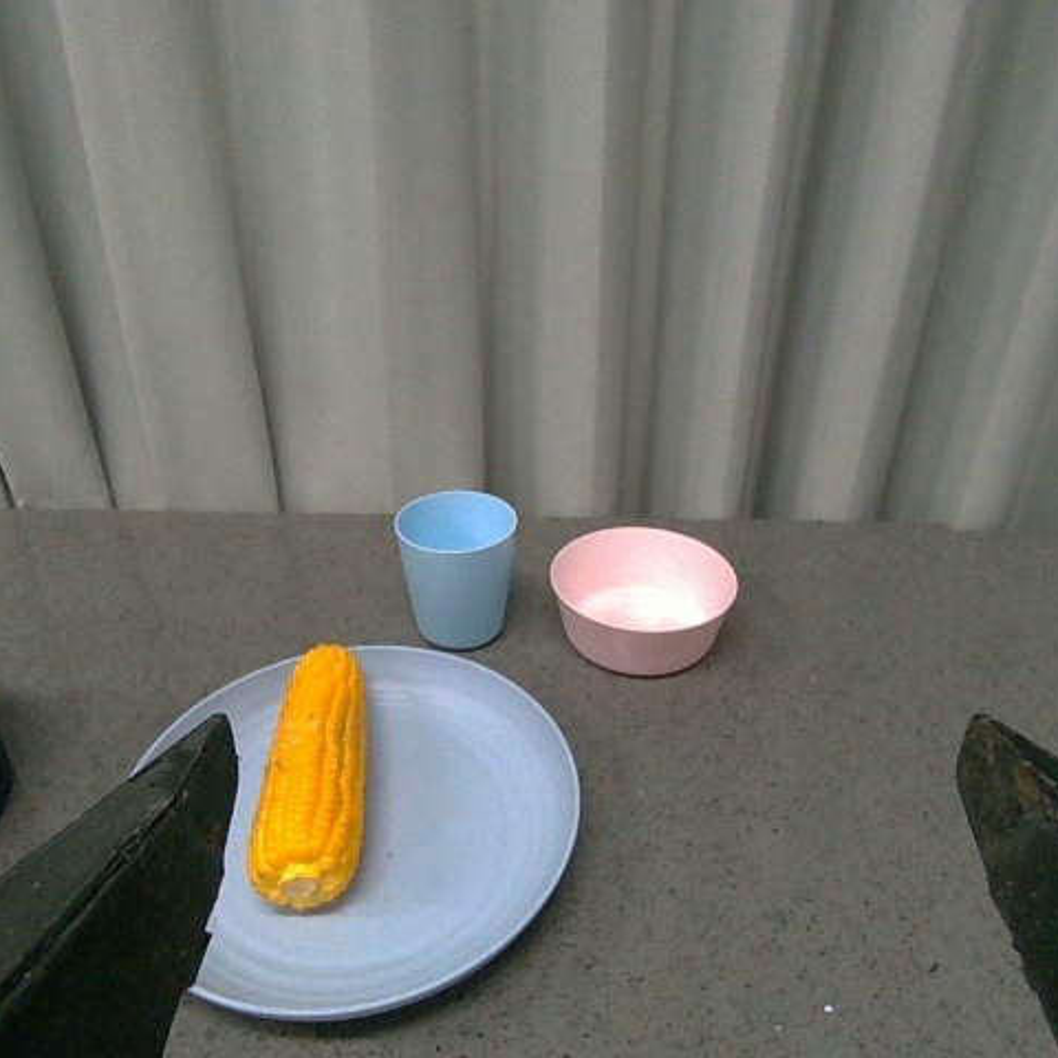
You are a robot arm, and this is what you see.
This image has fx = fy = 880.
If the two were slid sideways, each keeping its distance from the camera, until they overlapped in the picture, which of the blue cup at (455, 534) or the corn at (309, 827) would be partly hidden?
the blue cup
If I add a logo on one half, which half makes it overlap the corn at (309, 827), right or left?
left
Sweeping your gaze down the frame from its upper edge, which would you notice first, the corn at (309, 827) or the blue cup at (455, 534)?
the blue cup
